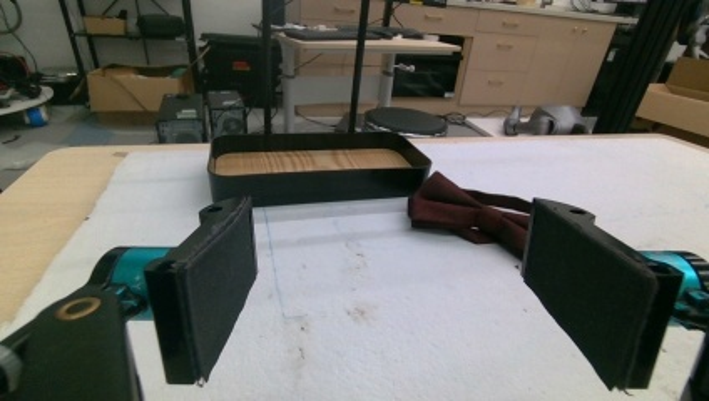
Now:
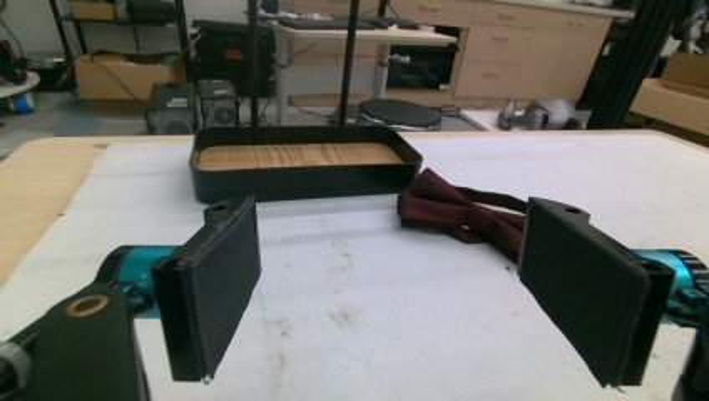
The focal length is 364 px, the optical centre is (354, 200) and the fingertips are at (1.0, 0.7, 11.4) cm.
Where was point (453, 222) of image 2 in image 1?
[462, 223]
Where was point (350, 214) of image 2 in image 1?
[362, 217]
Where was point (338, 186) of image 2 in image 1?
[350, 190]
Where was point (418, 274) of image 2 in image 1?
[430, 273]
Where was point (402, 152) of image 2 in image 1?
[411, 157]
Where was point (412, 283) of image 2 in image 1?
[424, 281]
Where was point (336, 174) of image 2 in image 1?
[348, 178]
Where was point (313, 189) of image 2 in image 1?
[326, 193]
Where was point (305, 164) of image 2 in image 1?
[317, 169]
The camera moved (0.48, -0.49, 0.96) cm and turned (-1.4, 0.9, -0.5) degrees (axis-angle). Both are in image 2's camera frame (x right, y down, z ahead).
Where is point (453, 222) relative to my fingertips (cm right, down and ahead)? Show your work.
Same point in image 1: (462, 223)
Lens distortion: small
Without the rotation = (462, 223) rotated by (1.4, -0.9, 0.5) degrees = (456, 215)
Shift in y = 215 - 222 = -7 px, too small to triangulate
Depth ≈ 27.8 cm
Right of the camera = (x - centre x) × depth / focal length = (453 - 354) × 27.8 / 364 = 7.6 cm
Down from the camera = (y - centre y) × depth / focal length = (222 - 200) × 27.8 / 364 = 1.7 cm
Offset = (right, down, depth) - fingertips = (7.6, 1.7, 27.8) - (1.0, 0.7, 11.4) = (6.6, 1.0, 16.4) cm
Is that point where the fingertips would close? no
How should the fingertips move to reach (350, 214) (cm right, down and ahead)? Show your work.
Same point in image 1: (362, 217)
Lens distortion: small
Without the rotation = (362, 217) rotated by (1.4, -0.9, 0.5) degrees = (356, 208)
Shift in x = 356 - 350 = 6 px, too small to triangulate
Depth ≈ 29.7 cm
Right of the camera = (x - centre x) × depth / focal length = (350 - 354) × 29.7 / 364 = -0.3 cm
Down from the camera = (y - centre y) × depth / focal length = (214 - 200) × 29.7 / 364 = 1.1 cm
Offset = (right, down, depth) - fingertips = (-0.3, 1.1, 29.7) - (1.0, 0.7, 11.4) = (-1.3, 0.4, 18.3) cm
Is that point where the fingertips would close? no
